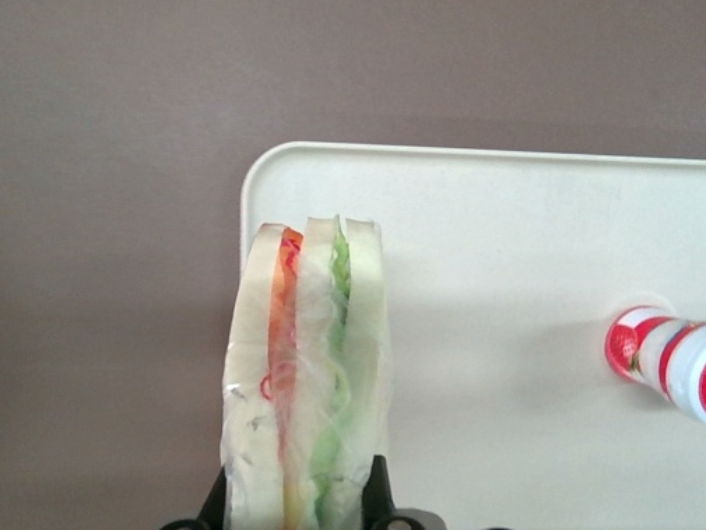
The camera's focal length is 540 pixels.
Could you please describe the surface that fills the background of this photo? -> It is a plain, smooth, brownish-grey surface.
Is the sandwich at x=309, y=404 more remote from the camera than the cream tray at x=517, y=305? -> no
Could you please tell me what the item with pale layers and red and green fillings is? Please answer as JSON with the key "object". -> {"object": "sandwich"}
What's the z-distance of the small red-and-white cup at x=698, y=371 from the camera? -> 10.5 inches
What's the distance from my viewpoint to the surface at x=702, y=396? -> 10.5 inches
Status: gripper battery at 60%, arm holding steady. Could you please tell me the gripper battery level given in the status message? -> 60%
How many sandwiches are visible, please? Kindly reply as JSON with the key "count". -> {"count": 1}
